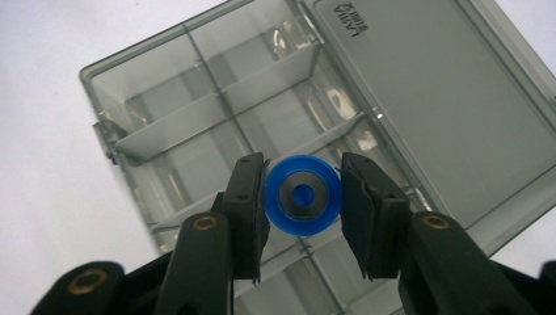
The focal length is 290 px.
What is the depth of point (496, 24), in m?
0.203
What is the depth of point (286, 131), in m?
0.193
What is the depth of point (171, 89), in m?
0.199
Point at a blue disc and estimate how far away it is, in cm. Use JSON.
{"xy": [311, 194], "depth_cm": 9.5}
